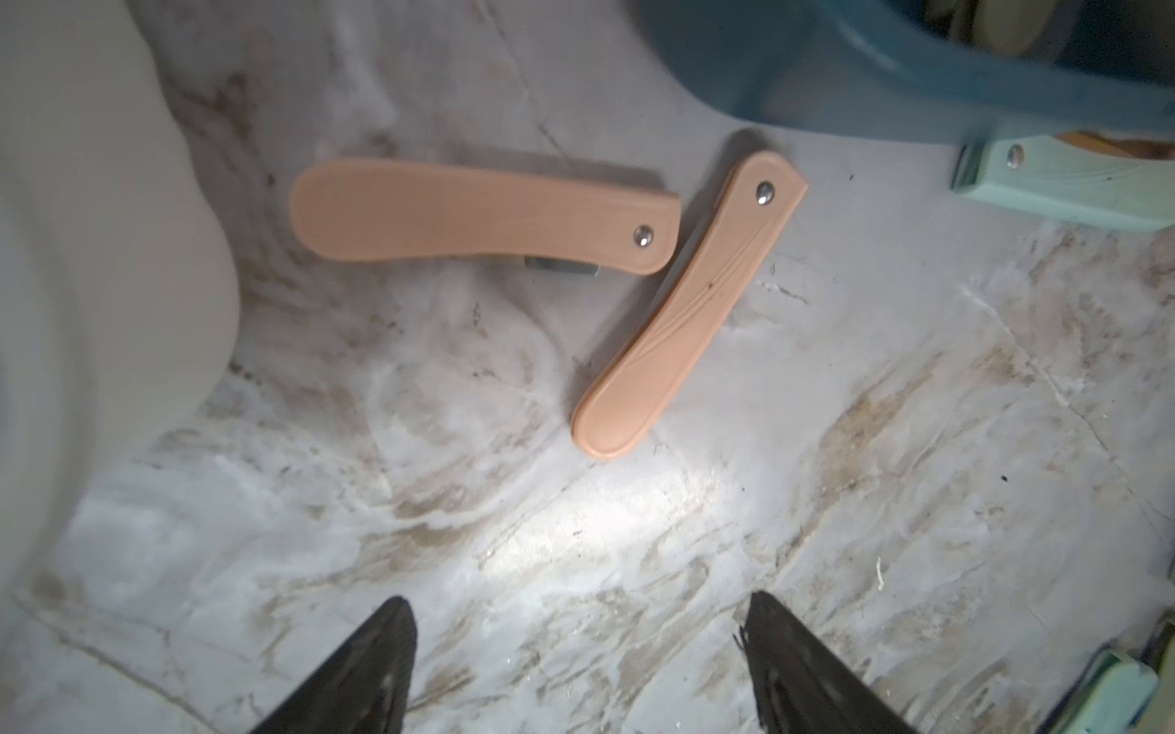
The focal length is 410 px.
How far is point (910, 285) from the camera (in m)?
0.144
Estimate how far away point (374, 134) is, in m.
0.102
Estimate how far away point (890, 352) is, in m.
0.150
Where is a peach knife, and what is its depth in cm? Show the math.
Pixel: (630, 393)
Edge pixels: (661, 290), (719, 327)
Span in pixels = √((719 - 661)² + (327 - 290)²) = 69 px
True span ≈ 2.1 cm
Distance = focal length · true span / span in pixels = 410 · 2.1 / 69 = 12.5 cm
